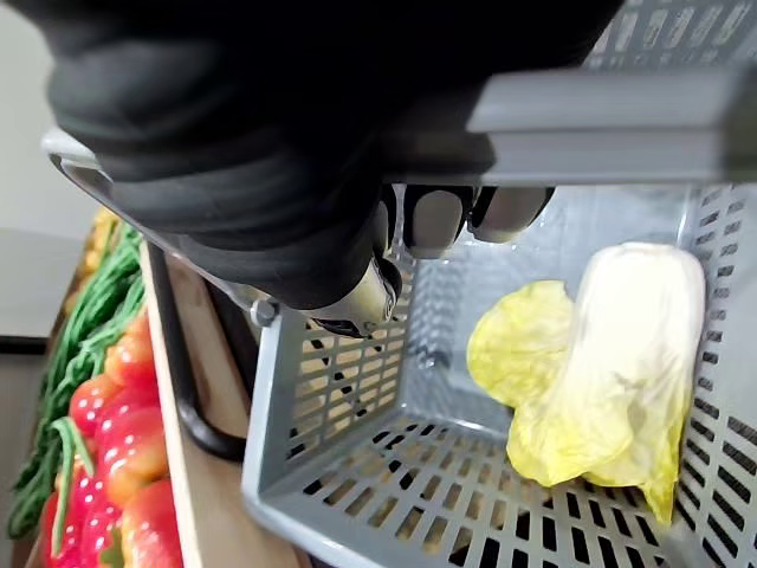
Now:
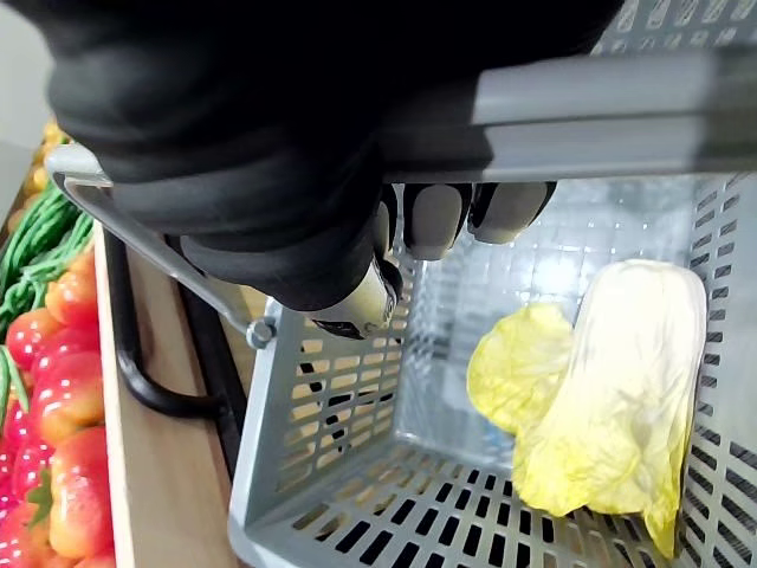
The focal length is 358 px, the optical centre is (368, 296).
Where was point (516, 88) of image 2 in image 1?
moved
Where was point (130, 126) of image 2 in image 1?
on the gripper
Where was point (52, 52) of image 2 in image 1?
on the gripper
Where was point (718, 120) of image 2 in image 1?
on the gripper
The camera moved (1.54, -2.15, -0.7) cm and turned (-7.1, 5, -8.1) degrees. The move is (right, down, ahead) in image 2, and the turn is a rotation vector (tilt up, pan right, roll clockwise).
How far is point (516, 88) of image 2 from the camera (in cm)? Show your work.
Same point in image 1: it moved, so can't triangulate
Depth ≈ 5.6 cm
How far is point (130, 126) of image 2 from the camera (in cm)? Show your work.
Same point in image 1: it moves with the camera, so can't triangulate
Depth ≈ 4.3 cm
